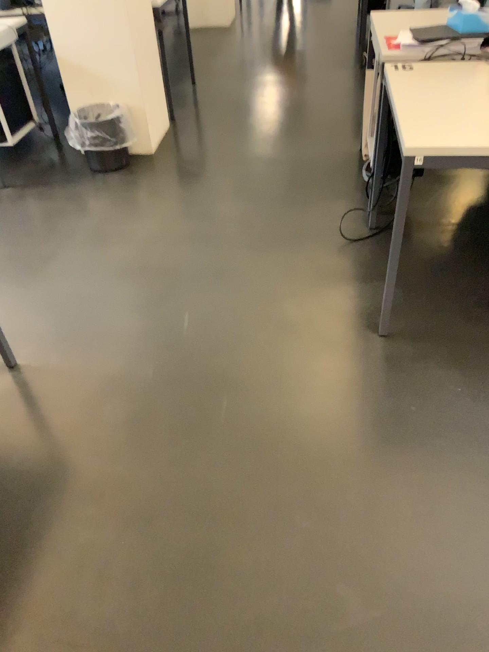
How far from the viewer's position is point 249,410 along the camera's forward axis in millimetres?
1806

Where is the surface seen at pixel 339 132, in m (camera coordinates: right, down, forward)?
(0.62, -1.21, 3.53)

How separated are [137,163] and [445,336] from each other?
220 centimetres

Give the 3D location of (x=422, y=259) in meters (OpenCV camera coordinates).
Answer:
(0.78, -0.26, 2.38)

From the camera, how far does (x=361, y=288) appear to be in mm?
2264

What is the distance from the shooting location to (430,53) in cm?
224

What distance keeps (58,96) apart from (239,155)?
1.33 metres

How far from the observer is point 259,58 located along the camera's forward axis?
15.9ft

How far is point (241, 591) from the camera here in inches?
53.4

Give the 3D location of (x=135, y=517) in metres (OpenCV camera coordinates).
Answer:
(-0.30, 0.55, 1.53)

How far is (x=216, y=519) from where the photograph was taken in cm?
151

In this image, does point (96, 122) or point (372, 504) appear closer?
point (372, 504)

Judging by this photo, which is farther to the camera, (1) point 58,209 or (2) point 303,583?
(1) point 58,209

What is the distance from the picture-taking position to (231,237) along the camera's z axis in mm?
2635

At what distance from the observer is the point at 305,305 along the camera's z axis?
2.20 m

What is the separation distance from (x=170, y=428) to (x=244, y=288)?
77cm

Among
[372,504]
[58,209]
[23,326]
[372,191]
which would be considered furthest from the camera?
[58,209]

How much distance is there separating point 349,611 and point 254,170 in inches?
95.8

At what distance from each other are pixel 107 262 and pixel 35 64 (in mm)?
1803

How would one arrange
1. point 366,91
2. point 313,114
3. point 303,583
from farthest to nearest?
1. point 313,114
2. point 366,91
3. point 303,583

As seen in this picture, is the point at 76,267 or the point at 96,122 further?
the point at 96,122

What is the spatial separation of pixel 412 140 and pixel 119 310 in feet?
4.25

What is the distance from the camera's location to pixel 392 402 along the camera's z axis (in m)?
1.79
